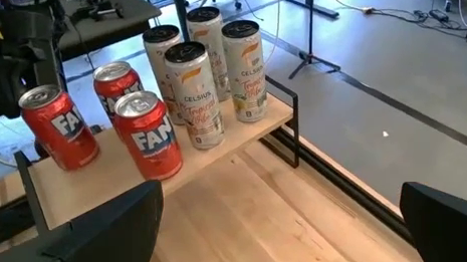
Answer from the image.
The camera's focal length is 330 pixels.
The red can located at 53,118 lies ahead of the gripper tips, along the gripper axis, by 31.8 centimeters.
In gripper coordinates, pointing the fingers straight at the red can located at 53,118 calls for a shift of 28.8 centimeters to the left and 7.3 centimeters down.
